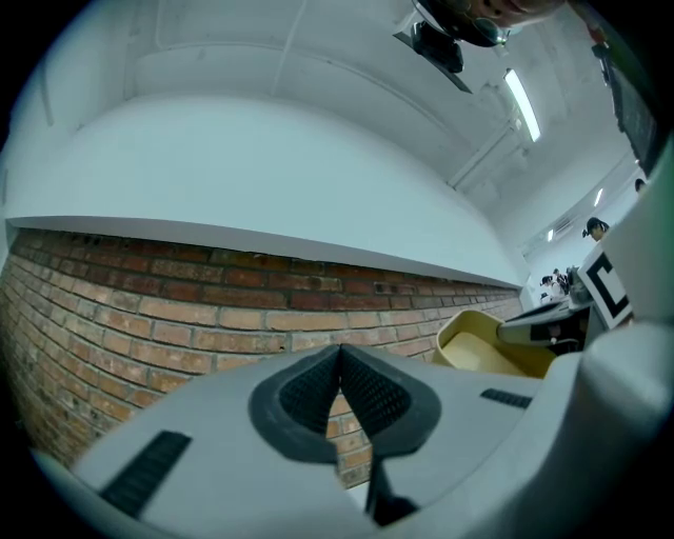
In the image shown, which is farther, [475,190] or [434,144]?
[475,190]

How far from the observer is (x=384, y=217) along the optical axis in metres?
0.554

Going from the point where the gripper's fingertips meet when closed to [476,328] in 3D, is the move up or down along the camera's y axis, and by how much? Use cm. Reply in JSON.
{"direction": "down", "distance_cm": 3.3}

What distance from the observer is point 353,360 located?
0.302 feet

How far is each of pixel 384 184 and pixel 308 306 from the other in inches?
26.24

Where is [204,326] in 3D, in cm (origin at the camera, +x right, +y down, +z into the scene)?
(-31.8, 14.0, 30.2)

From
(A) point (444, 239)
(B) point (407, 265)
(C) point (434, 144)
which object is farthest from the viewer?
(C) point (434, 144)

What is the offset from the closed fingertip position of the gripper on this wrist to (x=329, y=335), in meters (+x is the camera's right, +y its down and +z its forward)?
(-0.033, 0.131, 0.309)

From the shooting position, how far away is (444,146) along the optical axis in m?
1.493

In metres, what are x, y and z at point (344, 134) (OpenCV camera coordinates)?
(0.047, -0.942, 0.917)

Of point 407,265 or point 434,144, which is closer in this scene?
point 407,265

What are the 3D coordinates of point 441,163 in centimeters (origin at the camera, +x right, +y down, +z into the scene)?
(140.6, -142.9, 170.2)

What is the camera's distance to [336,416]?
12.50 inches

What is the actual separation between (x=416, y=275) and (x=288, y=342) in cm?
60.9

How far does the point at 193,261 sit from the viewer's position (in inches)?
13.79

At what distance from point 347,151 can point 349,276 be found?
697 mm

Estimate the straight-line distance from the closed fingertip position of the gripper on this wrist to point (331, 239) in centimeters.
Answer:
31.3

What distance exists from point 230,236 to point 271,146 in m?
0.431

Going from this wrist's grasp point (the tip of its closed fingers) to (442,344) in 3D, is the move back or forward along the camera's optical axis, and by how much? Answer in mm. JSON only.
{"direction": "forward", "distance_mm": 67}

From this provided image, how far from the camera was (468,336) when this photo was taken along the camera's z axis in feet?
0.601

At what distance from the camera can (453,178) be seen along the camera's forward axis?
1.573 meters

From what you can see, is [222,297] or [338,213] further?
[338,213]

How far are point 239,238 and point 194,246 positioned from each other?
0.618 ft

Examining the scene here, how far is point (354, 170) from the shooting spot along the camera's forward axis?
0.652m

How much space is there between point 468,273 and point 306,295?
80.3 centimetres

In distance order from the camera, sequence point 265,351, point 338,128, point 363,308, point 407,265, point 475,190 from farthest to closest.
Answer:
point 475,190 > point 338,128 > point 407,265 > point 363,308 > point 265,351

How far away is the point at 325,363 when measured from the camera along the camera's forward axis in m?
0.091
